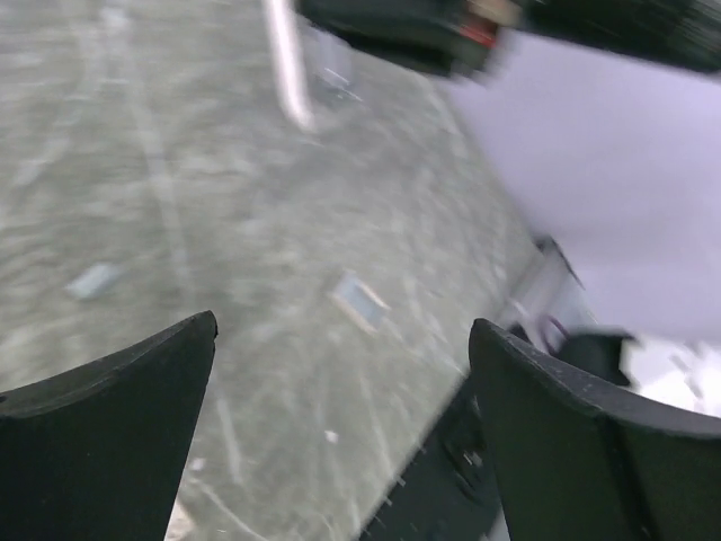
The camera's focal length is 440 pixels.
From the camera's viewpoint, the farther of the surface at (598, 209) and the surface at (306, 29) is the surface at (598, 209).
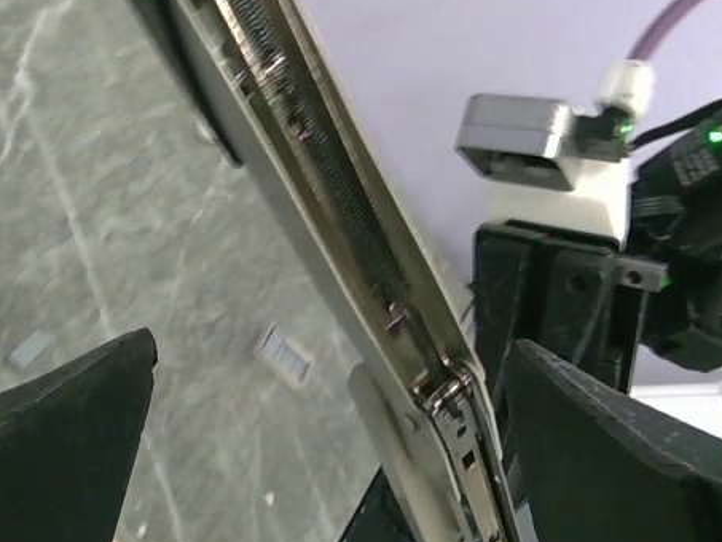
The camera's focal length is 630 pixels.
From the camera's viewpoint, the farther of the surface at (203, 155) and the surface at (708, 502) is the surface at (203, 155).
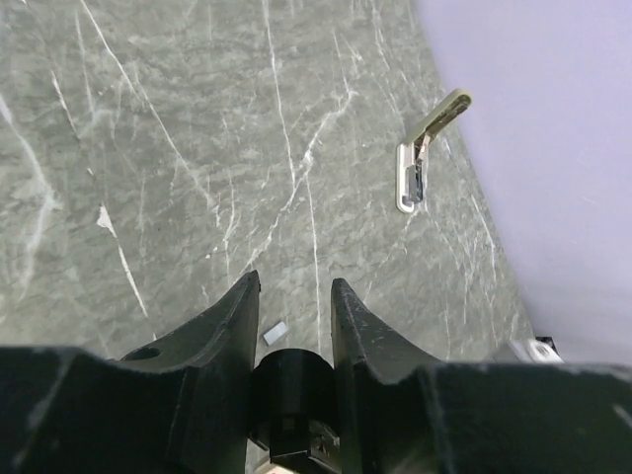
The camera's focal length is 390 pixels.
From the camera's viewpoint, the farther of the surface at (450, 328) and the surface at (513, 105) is the surface at (513, 105).
